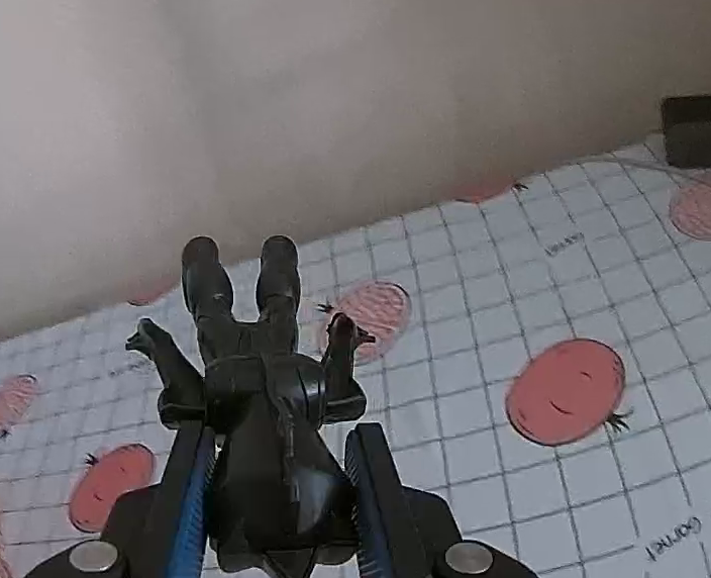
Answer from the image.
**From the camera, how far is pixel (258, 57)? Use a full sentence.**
Pixel (258, 57) appears at a camera distance of 0.466 m.

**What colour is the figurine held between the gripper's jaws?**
Black

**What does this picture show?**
A gripper holds a dark toy figure above a white grid-patterned surface decorated with reddish-pink round cartoon faces, next to a plain pale wall.

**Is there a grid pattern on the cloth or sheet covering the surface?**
Yes, the surface covering has a grid of dark lines.

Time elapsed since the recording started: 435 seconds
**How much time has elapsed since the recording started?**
435 seconds have elapsed since the recording started.

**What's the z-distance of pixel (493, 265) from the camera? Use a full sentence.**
In camera coordinates, pixel (493, 265) has a depth of 0.410 m.

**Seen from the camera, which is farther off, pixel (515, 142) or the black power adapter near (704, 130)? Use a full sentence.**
Of pixel (515, 142) and the black power adapter near (704, 130), the camera is farther from pixel (515, 142).

